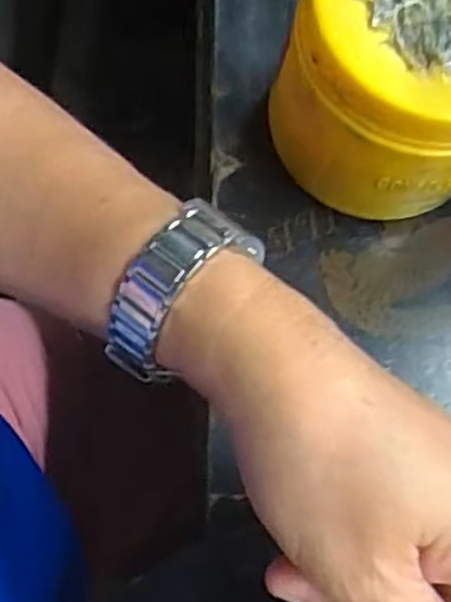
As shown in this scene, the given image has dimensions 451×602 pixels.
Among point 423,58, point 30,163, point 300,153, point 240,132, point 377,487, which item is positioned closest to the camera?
point 377,487

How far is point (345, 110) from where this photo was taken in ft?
0.887

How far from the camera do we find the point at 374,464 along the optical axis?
18.4 cm

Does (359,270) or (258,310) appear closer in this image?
(258,310)

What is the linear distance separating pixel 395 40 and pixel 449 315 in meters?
0.124

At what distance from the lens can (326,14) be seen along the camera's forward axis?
26.2 centimetres

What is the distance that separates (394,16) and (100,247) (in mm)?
129

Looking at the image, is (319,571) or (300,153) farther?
(300,153)

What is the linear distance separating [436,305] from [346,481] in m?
0.165

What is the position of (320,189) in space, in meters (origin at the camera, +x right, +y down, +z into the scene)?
(0.039, -0.046, 0.320)

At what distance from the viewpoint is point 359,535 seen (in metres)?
0.186

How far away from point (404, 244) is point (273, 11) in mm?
124

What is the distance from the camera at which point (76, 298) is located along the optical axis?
0.224 meters

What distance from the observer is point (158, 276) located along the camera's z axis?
8.20 inches

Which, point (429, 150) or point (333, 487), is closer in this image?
point (333, 487)

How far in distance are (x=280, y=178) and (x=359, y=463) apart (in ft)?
0.592

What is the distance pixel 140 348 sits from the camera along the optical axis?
0.724 feet

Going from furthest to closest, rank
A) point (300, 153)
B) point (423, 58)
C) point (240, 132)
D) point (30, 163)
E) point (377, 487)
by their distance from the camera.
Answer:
point (240, 132) → point (300, 153) → point (423, 58) → point (30, 163) → point (377, 487)

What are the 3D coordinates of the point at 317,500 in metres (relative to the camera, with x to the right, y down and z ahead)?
(0.023, 0.050, 0.188)

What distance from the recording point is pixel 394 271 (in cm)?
33.4

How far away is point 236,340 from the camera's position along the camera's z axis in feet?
0.646

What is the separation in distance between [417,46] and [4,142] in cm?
13.9

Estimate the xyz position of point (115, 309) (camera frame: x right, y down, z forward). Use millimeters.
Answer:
(-32, 3, 218)
